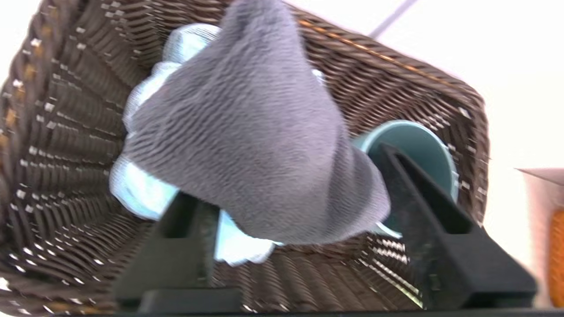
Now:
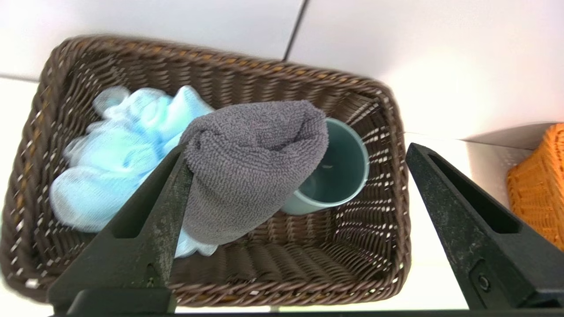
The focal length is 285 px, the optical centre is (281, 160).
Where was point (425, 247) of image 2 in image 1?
hidden
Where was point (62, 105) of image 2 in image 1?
[70, 36]
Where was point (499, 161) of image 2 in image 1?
[547, 198]
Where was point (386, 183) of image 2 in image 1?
hidden
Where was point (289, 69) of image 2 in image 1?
[374, 50]
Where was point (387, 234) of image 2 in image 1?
hidden
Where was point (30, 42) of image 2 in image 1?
out of view
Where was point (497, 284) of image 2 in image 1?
on the gripper
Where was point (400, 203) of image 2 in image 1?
hidden
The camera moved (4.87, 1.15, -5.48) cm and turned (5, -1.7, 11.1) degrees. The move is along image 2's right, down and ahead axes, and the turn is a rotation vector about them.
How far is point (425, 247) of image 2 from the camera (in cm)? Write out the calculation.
Same point in image 1: hidden, so can't triangulate
Depth ~ 35.1 cm
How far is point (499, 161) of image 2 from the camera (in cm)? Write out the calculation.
Same point in image 1: (547, 198)
Lens distortion: small
Corrected for the turn = (547, 198) rotated by (-5, 1.7, -11.1) degrees = (570, 170)
Shift in x = 570 - 499 = 71 px
Pixels from centre = 570 - 281 = 289 px
Depth = (focal length * move right - pixels from centre * move ahead) / shift = (285 * 4.87 - 289 * (-5.48)) / 71 = (1387.95 - (-1583.72)) / 71 = 2971.67 / 71 = 41.9 cm
